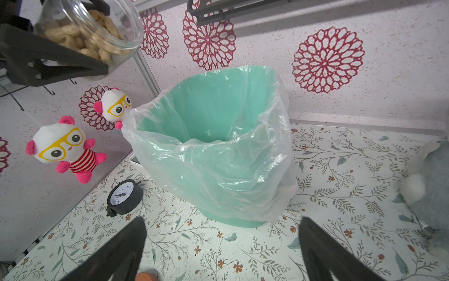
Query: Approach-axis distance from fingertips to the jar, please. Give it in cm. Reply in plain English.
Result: Approx. 13.9 centimeters.
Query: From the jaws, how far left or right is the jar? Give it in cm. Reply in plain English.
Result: I'd say 13.1 centimeters left.
